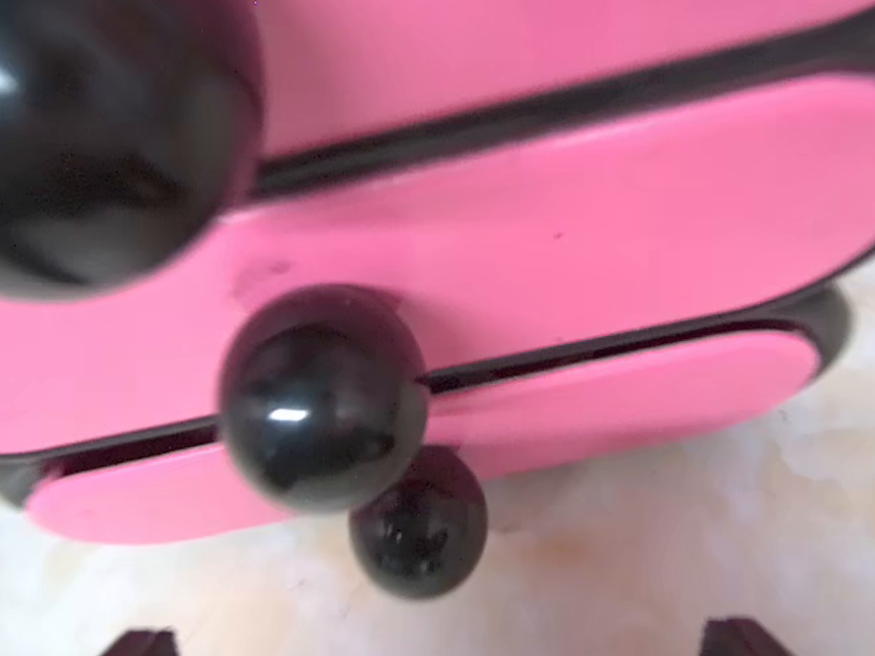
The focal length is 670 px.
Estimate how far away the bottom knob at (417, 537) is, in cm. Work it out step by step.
Actual size: about 2.8 cm
Opposite edges: (371, 577), (479, 485)
Size in the image = sqrt((479 - 371)^2 + (577 - 485)^2) = 142 px
Depth = focal length * actual size / size in the image = 670 * 2.8 / 142 = 13.2 cm
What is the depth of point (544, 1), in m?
0.062
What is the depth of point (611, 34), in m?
0.066
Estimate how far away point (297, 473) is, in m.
0.088
